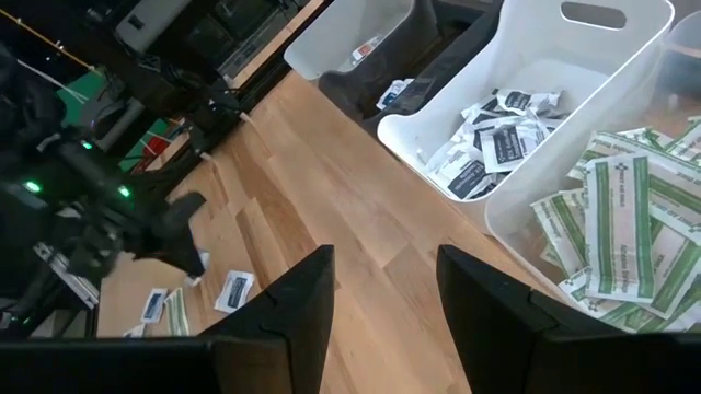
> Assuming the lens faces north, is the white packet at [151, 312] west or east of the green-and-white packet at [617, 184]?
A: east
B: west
B
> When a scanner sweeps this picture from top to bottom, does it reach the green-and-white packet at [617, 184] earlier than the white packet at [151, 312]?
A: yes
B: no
A
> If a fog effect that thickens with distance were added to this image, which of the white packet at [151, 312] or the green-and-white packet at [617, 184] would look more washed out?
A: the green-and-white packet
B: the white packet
B
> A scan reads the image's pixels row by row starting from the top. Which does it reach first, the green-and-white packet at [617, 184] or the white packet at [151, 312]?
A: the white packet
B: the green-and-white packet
B
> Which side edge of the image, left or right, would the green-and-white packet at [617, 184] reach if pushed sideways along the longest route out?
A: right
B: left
B
